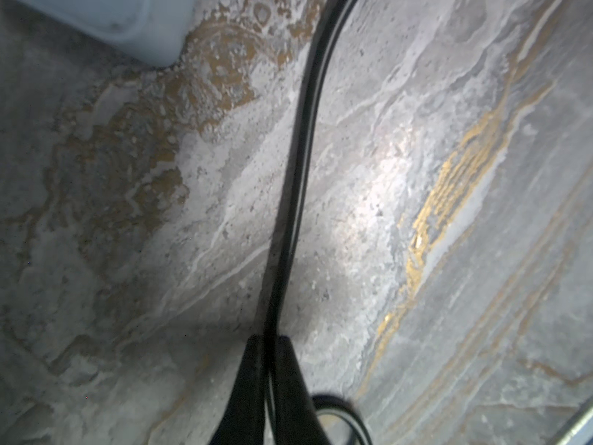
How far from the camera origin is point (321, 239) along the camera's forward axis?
0.092 metres

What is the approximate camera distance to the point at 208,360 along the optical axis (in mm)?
102

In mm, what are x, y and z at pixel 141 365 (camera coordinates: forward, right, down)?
(100, -65, 55)

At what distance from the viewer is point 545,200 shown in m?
0.096

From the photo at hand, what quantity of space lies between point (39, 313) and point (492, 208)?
174mm

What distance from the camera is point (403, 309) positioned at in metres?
0.103

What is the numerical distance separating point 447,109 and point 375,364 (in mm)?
93

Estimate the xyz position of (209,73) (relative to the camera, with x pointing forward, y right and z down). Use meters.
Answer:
(0.074, -0.027, -0.044)

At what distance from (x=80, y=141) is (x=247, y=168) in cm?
5.6

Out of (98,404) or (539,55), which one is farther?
(98,404)

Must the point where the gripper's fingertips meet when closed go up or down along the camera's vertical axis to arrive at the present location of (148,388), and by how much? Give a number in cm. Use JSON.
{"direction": "down", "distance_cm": 2.0}

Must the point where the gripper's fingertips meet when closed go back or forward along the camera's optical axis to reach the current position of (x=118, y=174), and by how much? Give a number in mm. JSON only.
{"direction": "back", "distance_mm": 18}

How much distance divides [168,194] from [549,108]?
0.421 ft

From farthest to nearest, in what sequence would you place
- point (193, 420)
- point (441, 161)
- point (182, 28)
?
1. point (193, 420)
2. point (441, 161)
3. point (182, 28)

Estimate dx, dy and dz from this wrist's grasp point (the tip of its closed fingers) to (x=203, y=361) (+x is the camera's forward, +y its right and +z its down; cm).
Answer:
(0.5, -2.9, 0.8)

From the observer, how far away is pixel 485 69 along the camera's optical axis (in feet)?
0.269

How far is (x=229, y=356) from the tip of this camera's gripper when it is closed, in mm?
20

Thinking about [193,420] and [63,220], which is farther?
[193,420]

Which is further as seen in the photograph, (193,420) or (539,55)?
(193,420)

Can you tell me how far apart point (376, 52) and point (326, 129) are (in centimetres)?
2.6

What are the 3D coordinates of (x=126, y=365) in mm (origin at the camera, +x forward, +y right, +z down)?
(99, -70, 55)

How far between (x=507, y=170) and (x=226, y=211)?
0.319ft

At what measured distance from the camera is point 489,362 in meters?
0.113

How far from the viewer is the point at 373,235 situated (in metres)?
0.094

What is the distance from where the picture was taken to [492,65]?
0.269 ft

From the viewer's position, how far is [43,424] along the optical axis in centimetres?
10.4

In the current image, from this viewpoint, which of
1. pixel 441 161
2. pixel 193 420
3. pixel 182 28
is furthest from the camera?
pixel 193 420
